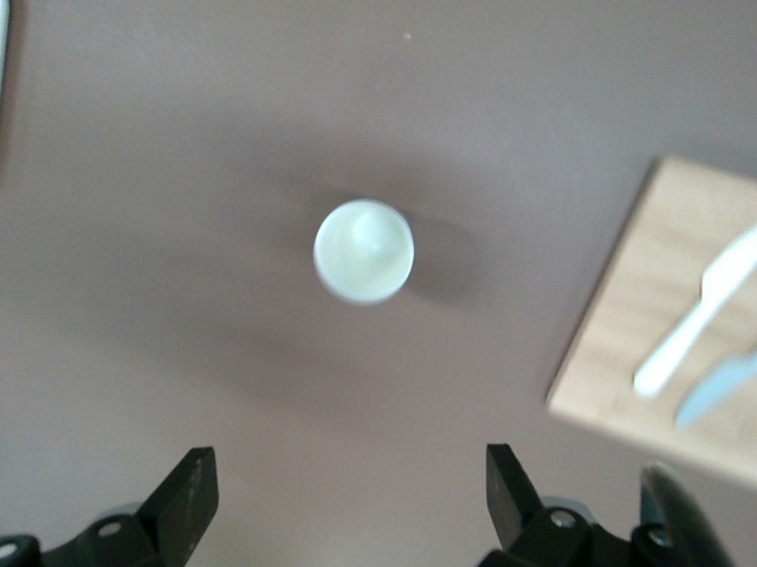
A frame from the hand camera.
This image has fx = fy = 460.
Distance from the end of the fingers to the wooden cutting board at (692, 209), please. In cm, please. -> Estimated at 35.2 cm.
